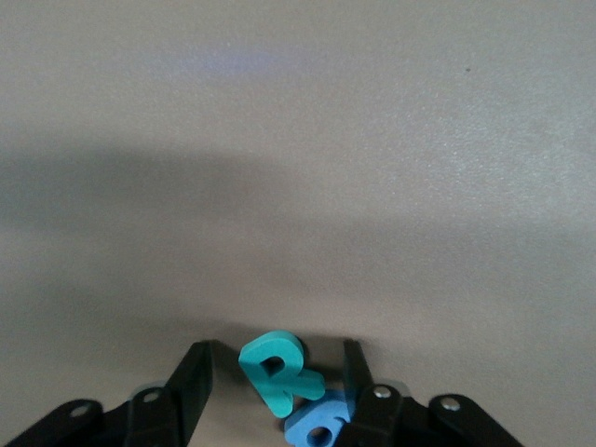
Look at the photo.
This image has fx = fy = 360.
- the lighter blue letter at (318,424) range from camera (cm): 15.2
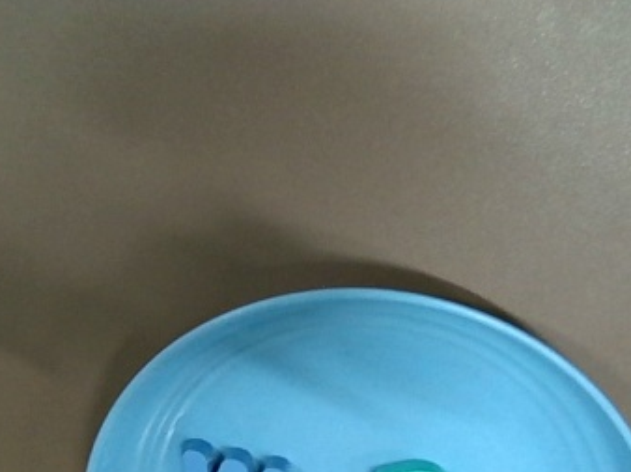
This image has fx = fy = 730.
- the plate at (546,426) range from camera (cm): 23.6
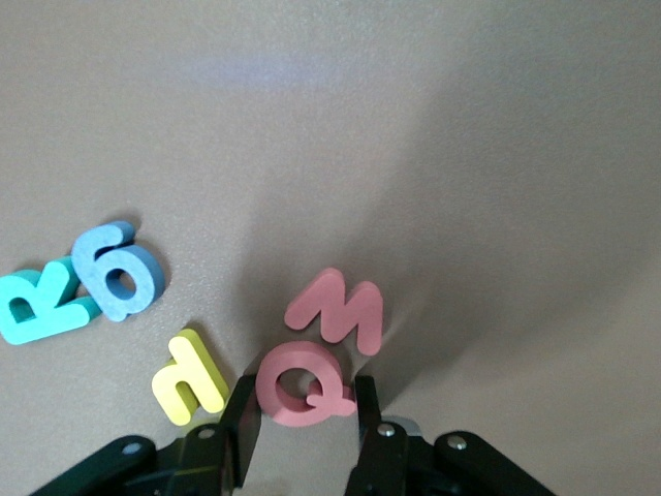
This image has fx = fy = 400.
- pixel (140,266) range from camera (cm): 13.7
